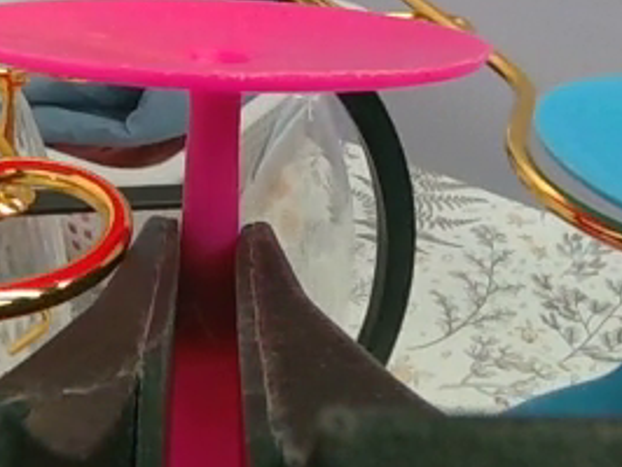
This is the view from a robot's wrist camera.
larger camera distance the spot at pixel x=237, y=274 or the spot at pixel x=433, y=300 - The spot at pixel x=433, y=300.
larger camera distance the spot at pixel x=611, y=192 or the spot at pixel x=492, y=22 - The spot at pixel x=492, y=22.
larger camera distance the spot at pixel x=5, y=456 or the spot at pixel x=52, y=138 - The spot at pixel x=52, y=138.
